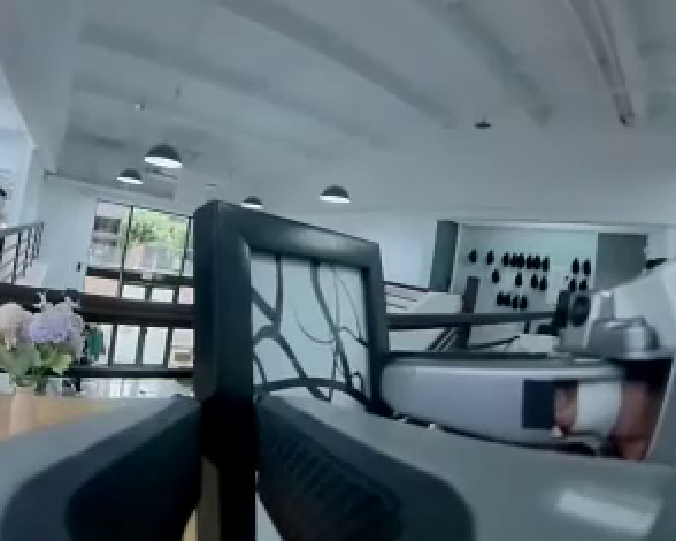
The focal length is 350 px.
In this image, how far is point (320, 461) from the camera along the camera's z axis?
8.5cm

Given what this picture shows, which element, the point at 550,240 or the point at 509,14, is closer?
the point at 509,14

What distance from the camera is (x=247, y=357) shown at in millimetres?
116

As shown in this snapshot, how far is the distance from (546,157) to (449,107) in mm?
1818

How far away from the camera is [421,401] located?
0.148 m

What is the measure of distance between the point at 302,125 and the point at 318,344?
6.100m

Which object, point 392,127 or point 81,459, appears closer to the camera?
point 81,459

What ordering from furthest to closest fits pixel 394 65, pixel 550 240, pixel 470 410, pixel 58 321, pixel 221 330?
pixel 550 240 > pixel 394 65 > pixel 58 321 > pixel 470 410 > pixel 221 330

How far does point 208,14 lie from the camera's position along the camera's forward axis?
292.7cm

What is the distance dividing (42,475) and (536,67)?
5067 mm

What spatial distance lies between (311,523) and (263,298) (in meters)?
0.075

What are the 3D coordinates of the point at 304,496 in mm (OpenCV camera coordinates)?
(-6, 64, 92)

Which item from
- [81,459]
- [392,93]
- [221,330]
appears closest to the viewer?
[81,459]

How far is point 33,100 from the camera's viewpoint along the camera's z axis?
80.79 inches

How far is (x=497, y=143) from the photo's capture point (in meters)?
5.592

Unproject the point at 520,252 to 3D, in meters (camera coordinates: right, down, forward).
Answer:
(3.626, -0.304, 6.913)

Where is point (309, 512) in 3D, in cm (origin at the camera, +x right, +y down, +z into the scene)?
(-0.4, 6.8, 9.0)

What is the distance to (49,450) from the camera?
2.26 inches

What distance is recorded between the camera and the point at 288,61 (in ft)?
12.746

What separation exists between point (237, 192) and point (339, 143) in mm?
2543

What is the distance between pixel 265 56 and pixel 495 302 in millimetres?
6073

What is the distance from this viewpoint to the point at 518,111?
477.2 cm

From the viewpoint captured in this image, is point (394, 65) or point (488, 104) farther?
point (488, 104)
